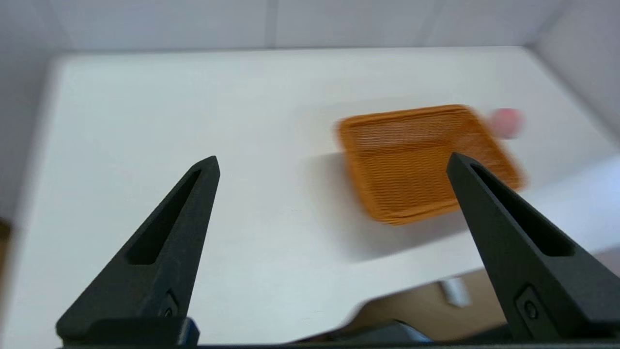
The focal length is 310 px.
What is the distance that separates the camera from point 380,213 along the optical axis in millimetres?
433

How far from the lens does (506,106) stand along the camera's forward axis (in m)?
0.75

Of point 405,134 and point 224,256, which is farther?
point 405,134

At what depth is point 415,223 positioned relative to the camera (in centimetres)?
53.3

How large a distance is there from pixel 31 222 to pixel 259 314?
0.34m

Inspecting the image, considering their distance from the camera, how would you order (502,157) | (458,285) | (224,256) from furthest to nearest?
1. (502,157)
2. (458,285)
3. (224,256)

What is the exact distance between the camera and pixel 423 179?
1.865 ft

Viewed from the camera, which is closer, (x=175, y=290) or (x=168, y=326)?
(x=168, y=326)

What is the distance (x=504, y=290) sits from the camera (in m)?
0.09

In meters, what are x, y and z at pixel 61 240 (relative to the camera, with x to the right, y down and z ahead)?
(-0.340, 0.083, 0.415)

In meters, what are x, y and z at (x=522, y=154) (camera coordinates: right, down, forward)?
(0.452, -0.053, 0.674)

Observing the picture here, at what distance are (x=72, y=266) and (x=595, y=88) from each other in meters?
1.17

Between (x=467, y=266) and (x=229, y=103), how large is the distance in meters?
0.51

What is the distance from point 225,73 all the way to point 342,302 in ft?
1.61

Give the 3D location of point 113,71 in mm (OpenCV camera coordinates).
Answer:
(-381, -203, 587)

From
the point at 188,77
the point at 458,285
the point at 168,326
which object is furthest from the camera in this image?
the point at 188,77

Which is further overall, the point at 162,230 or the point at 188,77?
the point at 188,77

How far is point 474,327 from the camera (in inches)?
18.00

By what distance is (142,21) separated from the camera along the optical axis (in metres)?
0.58

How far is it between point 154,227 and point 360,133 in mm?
471

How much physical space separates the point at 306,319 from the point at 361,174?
215mm

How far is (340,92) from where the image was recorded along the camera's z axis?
66.8 centimetres

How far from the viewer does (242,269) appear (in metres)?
0.44
